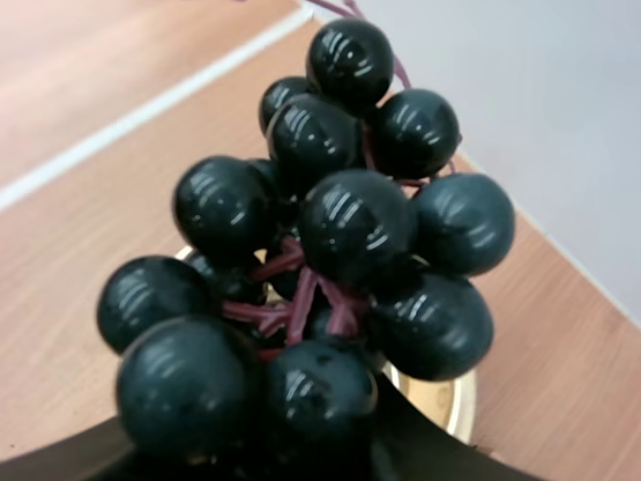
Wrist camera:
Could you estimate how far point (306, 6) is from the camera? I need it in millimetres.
382 mm
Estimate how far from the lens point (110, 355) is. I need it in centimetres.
26.9 cm
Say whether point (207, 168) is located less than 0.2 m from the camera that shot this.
Yes
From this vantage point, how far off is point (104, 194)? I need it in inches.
12.0 in
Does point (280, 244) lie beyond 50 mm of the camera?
Yes
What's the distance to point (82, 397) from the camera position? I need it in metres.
0.259 m
